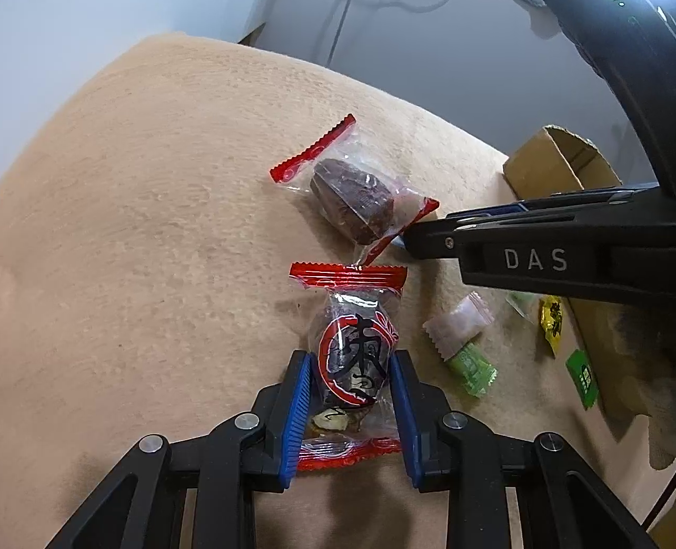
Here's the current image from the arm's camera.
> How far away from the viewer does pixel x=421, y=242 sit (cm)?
about 15.7 centimeters
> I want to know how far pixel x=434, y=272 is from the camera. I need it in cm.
about 17.7 centimeters
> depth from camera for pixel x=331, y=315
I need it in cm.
about 11.7 centimeters
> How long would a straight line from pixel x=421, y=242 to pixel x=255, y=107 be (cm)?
about 13.9 centimeters
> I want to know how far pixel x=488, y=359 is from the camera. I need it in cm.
about 16.7 centimeters
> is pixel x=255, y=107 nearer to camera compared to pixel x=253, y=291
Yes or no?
no
